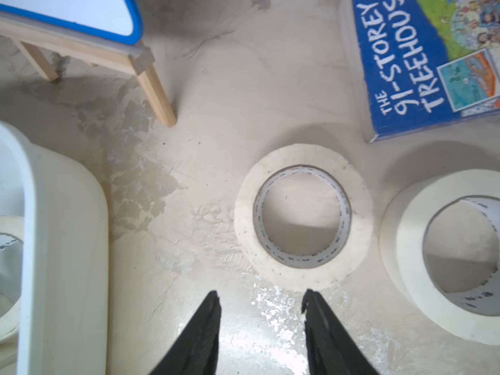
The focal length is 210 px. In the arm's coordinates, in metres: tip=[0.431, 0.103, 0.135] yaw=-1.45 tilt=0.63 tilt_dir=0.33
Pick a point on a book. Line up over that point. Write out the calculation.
Book: at (447, 61)
Going straight down, the gripper lands at: (279, 266)
Error right in the image ≈ 0.142 m
Error up in the image ≈ 0.159 m
Image right, in the arm's axes = (cos(yaw), sin(yaw)) = (cos(-1.45), sin(-1.45)) = (0.121, -0.993)
Image up, in the arm's axes = (-sin(yaw), cos(yaw)) = (0.993, 0.121)
Move = error right · image right + error up · image up = 0.142 · (0.121, -0.993) + 0.159 · (0.993, 0.121) = (0.175, -0.122) m
Target = tip + move = (0.431, 0.103) + (0.175, -0.122) = (0.606, -0.019) m
Distance to move = √(0.175² + (-0.122)²) = 0.213 m
Lined up before the move (within 0.02 m)? 0.213 ≥ 0.02, so no
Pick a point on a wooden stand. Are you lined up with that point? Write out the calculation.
Wooden stand: at (30, 33)
Going straight down, the gripper lands at: (279, 266)
Error right in the image ≈ -0.201 m
Error up in the image ≈ 0.177 m
Image right, in the arm's axes = (cos(yaw), sin(yaw)) = (cos(-1.45), sin(-1.45)) = (0.121, -0.993)
Image up, in the arm's axes = (-sin(yaw), cos(yaw)) = (0.993, 0.121)
Move = error right · image right + error up · image up = -0.201 · (0.121, -0.993) + 0.177 · (0.993, 0.121) = (0.151, 0.221) m
Target = tip + move = (0.431, 0.103) + (0.151, 0.221) = (0.582, 0.324) m
Distance to move = √(0.151² + 0.221²) = 0.268 m
Lined up (within 0.02 m)? 0.268 ≥ 0.02, so no
